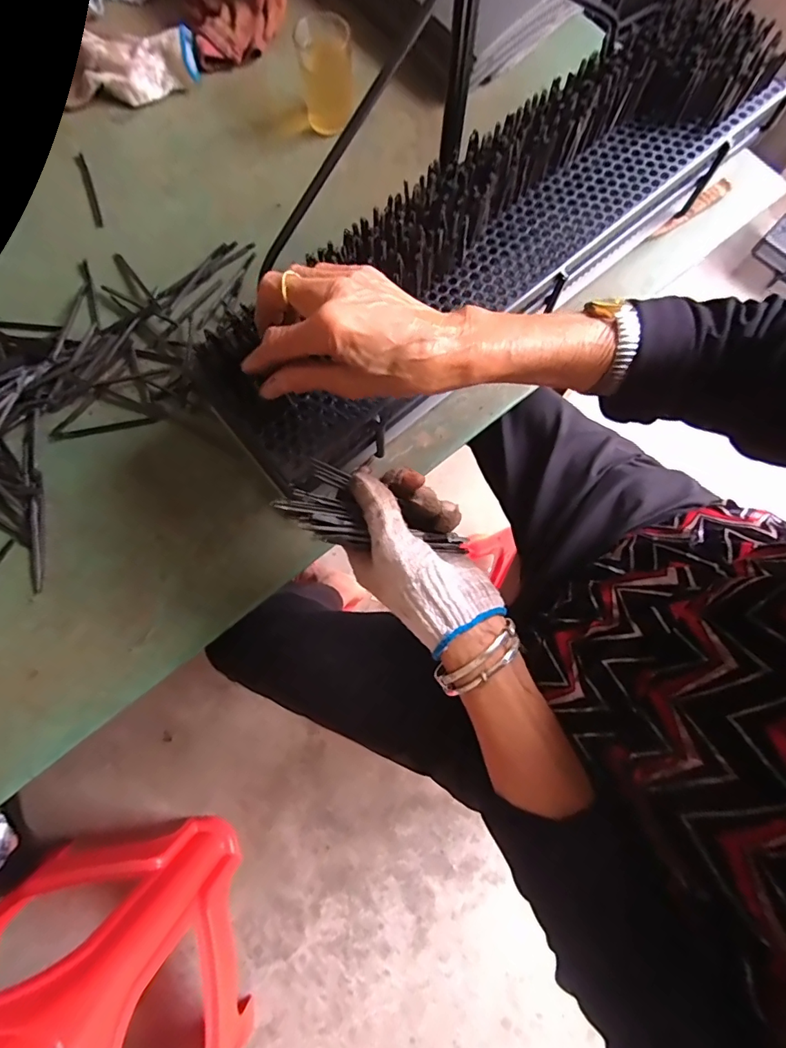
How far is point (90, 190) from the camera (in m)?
0.530
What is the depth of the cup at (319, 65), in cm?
51.6
